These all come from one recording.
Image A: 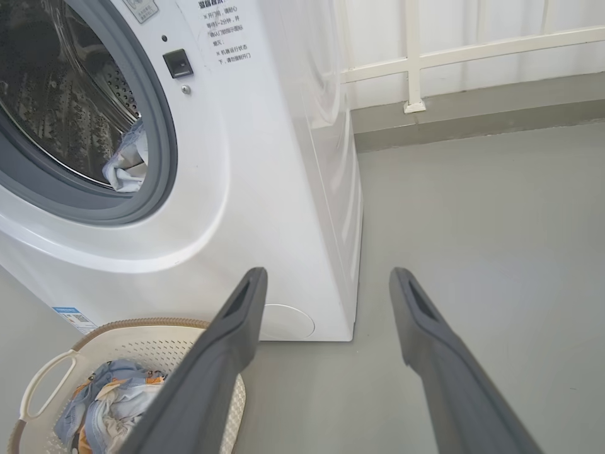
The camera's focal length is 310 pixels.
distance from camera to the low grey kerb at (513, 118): 83.8 cm
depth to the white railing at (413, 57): 89.2 cm
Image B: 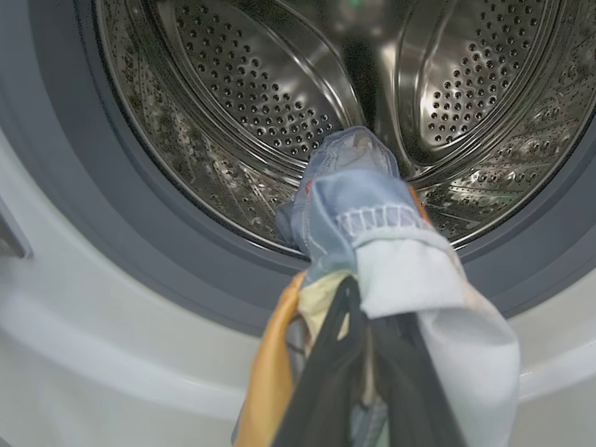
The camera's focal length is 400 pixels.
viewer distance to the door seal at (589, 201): 19.7 cm
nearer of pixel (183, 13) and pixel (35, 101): pixel (35, 101)
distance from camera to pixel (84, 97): 20.5 cm
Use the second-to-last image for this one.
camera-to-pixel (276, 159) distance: 29.7 cm
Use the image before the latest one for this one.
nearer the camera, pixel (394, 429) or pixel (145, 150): pixel (394, 429)
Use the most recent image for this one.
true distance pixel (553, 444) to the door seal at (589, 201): 24.5 cm
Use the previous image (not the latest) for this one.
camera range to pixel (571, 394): 36.3 cm
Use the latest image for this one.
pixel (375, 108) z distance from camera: 50.0 cm
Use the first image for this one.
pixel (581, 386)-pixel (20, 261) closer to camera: pixel (581, 386)
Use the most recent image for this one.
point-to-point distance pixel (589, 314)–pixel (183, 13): 50.4 cm
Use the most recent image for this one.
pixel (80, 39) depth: 20.6 cm
